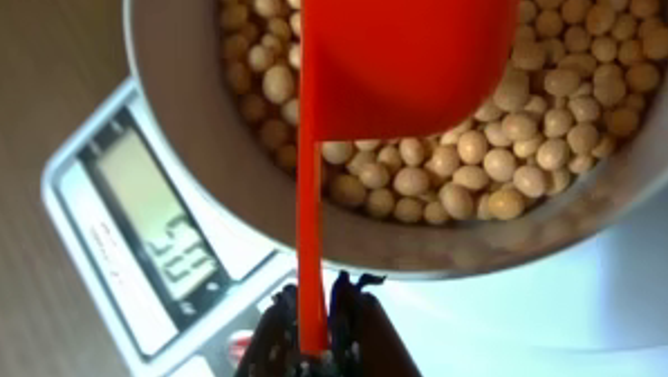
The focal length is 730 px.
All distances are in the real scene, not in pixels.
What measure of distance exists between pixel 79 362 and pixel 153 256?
51 millimetres

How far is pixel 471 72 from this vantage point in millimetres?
97

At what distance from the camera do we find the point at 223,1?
0.17 meters

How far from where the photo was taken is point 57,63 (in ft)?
0.84

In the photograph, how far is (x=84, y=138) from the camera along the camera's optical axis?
228 mm

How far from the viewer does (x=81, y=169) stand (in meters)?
0.23

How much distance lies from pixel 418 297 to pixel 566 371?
0.04 m

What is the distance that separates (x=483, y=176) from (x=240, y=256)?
7.8cm

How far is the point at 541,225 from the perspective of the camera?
0.14m

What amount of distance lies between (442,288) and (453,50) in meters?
0.09

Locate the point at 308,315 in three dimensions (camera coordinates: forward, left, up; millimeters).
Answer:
(83, 3, -14)

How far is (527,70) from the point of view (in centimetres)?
15.4

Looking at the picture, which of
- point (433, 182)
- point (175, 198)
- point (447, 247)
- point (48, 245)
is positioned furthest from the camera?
point (48, 245)

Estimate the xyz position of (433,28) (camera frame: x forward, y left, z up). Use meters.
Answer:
(0.091, -0.013, 0.020)

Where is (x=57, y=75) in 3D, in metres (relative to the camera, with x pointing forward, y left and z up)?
(0.255, 0.100, 0.041)

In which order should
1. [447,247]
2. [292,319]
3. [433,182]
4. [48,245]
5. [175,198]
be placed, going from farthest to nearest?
[48,245] > [175,198] > [433,182] > [447,247] > [292,319]

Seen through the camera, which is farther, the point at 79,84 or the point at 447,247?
the point at 79,84

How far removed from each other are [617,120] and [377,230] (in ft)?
0.17

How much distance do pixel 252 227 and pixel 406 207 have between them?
0.04m

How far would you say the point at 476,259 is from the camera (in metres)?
0.12

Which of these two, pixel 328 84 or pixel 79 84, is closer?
pixel 328 84

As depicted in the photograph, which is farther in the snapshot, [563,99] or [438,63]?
[563,99]

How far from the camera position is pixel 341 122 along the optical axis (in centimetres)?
10.0
